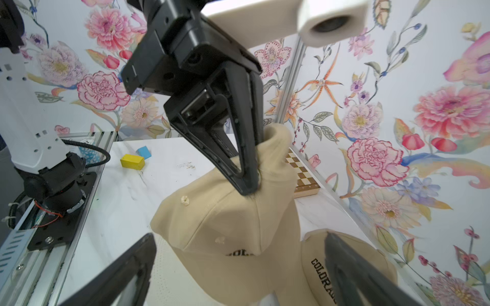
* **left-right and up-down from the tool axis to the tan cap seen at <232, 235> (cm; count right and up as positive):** (-0.6, -3.2)
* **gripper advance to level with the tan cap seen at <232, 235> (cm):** 3.0
